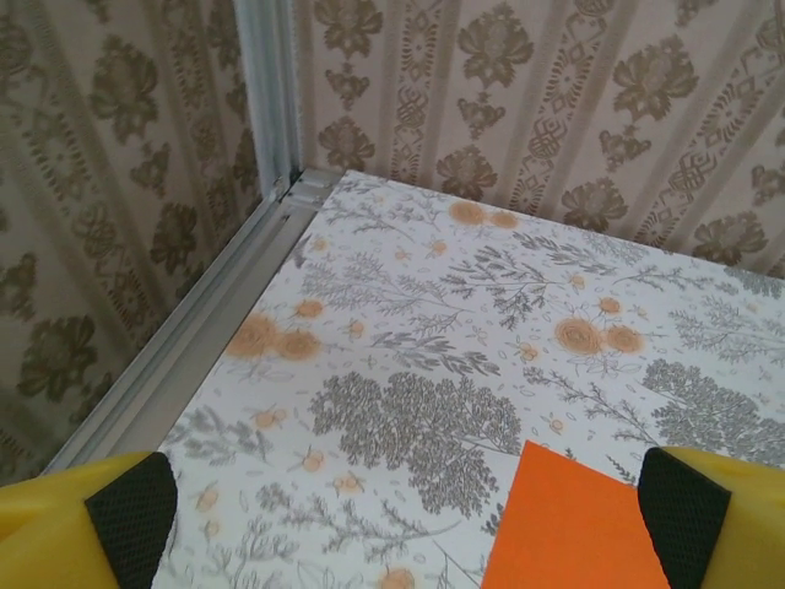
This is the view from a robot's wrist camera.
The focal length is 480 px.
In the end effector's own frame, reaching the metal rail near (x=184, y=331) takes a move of 18.6 cm left, 13.6 cm down and 28.6 cm forward.
